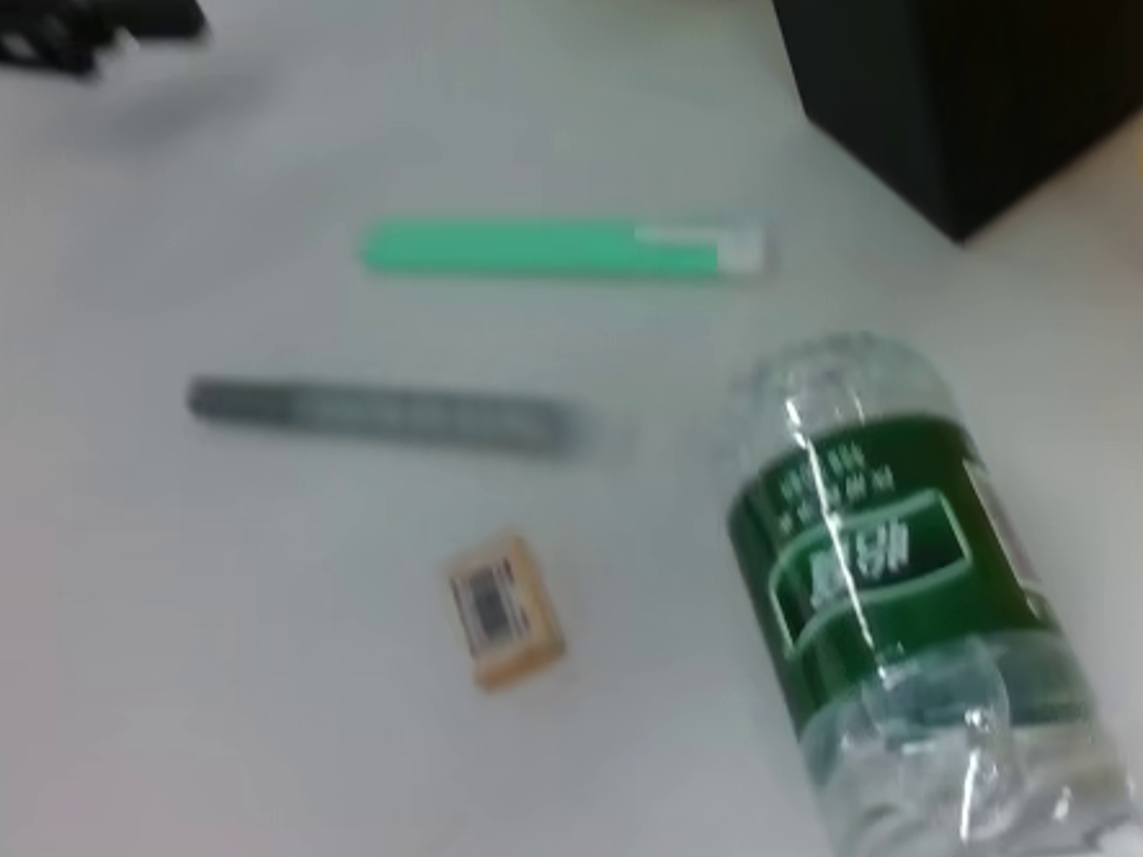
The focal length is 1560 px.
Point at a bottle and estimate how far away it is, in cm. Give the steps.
Pixel: (966, 773)
Opposite edges: (783, 690), (1045, 602)
Size in the image = sqrt((1045 - 783)^2 + (690 - 602)^2) = 276 px
True size: about 5.5 cm
Distance from the camera = focal length * true size / size in the image = 1560 * 5.5 / 276 = 31.1 cm
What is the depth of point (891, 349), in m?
0.355
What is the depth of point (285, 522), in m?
0.420
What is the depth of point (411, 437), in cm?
42.1
